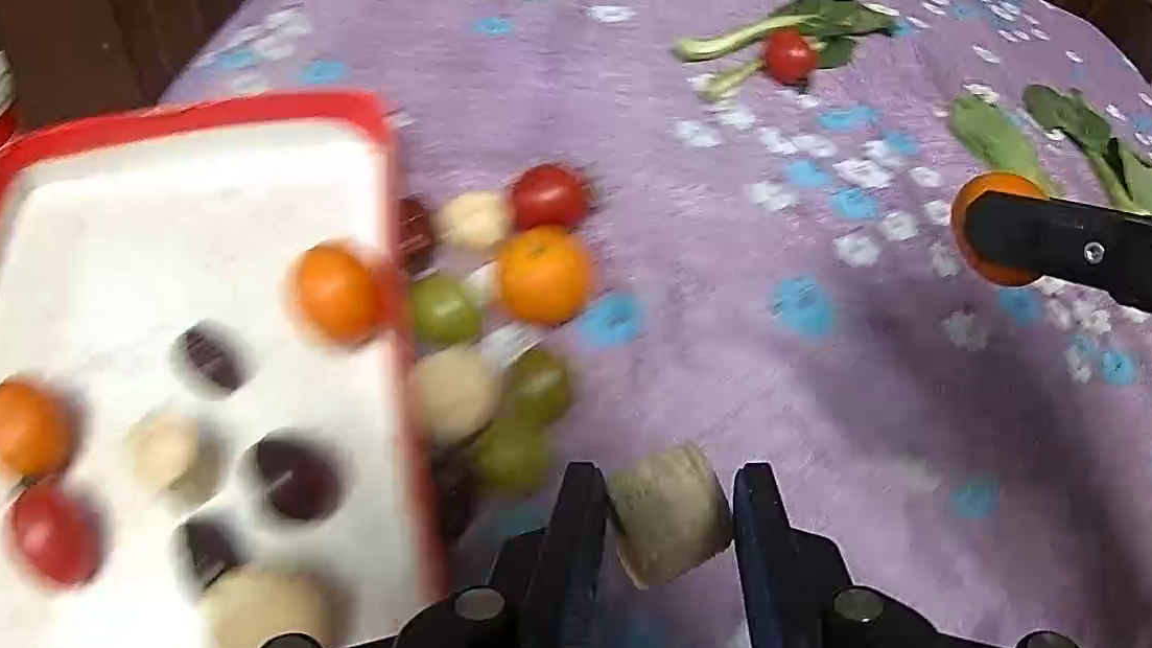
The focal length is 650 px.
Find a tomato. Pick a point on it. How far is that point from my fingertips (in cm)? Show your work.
Where the fingertips would meet: at (665, 485), depth ≈ 13.1 cm
Tomato: at (550, 195), depth ≈ 24.2 cm
Forward = object depth - fingertip depth = 24.2 - 13.1 = 11.1 cm
Right of the fingertips ≈ -4.4 cm
Down from the fingertips ≈ -8.1 cm
Distance = √(forward² + right² + down²) = √(11.1² + (-4.4)² + (-8.1)²) = 14.4 cm
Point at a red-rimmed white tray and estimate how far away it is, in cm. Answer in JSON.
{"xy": [283, 167], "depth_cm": 24.0}
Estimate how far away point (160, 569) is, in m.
0.143
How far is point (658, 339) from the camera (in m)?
0.239
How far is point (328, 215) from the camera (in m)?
0.235
